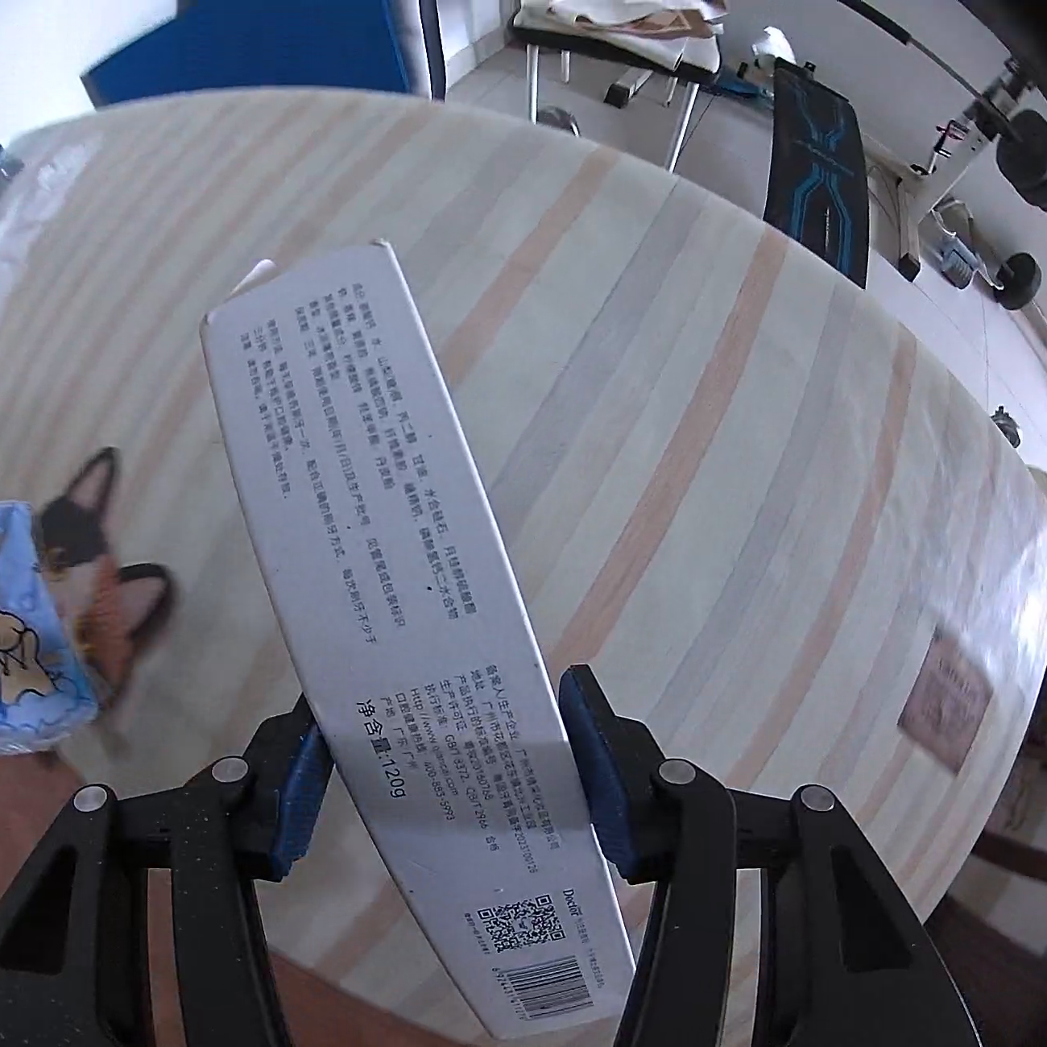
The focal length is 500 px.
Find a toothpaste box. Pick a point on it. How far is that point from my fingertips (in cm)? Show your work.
Where the fingertips would meet: pixel (457, 685), depth ≈ 12.9 cm
Toothpaste box: pixel (392, 564), depth ≈ 9.1 cm
Ahead = object depth - fingertip depth = 9.1 - 12.9 = -3.8 cm
Right of the fingertips ≈ -1.2 cm
Down from the fingertips ≈ -3.4 cm
Total distance = √(ahead² + right² + down²) = √((-3.8)² + (-1.2)² + (-3.4)²) = 5.2 cm
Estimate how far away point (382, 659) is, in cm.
9.1
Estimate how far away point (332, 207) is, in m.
0.181
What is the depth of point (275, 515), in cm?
9.2
